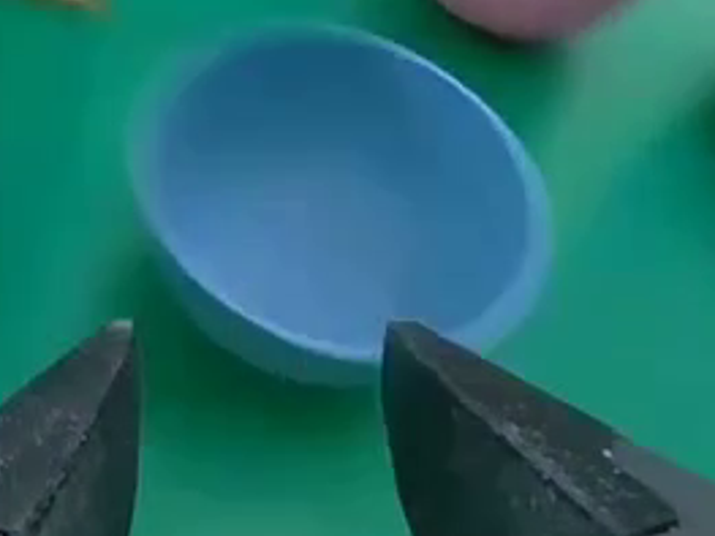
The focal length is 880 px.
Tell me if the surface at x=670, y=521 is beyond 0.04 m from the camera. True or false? True
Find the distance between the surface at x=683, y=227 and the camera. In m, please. About 0.476 m
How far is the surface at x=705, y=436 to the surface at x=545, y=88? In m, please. About 0.198 m
